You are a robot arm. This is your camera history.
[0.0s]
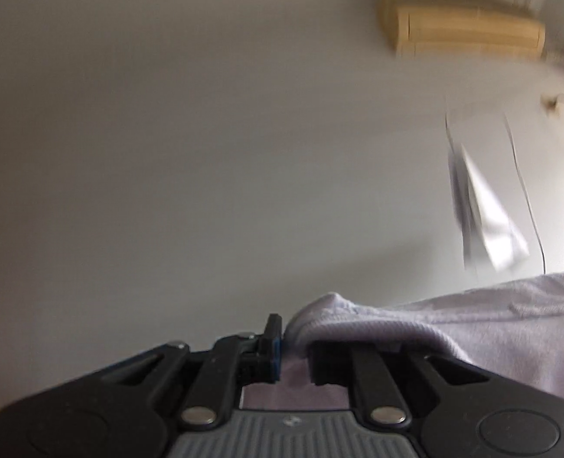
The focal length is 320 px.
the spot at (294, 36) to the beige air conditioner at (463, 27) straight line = 720 mm
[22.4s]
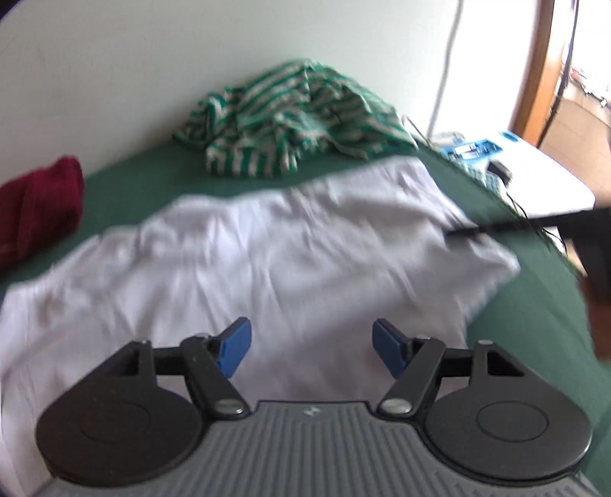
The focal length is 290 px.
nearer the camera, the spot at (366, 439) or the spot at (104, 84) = the spot at (366, 439)
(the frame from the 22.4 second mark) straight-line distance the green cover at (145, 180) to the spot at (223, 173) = 110 mm
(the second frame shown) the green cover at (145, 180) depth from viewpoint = 309 mm
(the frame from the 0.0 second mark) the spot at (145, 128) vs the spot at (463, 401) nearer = the spot at (463, 401)
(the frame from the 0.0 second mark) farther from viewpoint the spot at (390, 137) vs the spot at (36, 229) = the spot at (36, 229)
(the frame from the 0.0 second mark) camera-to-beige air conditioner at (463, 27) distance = 988 mm
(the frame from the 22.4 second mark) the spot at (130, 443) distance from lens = 41 mm
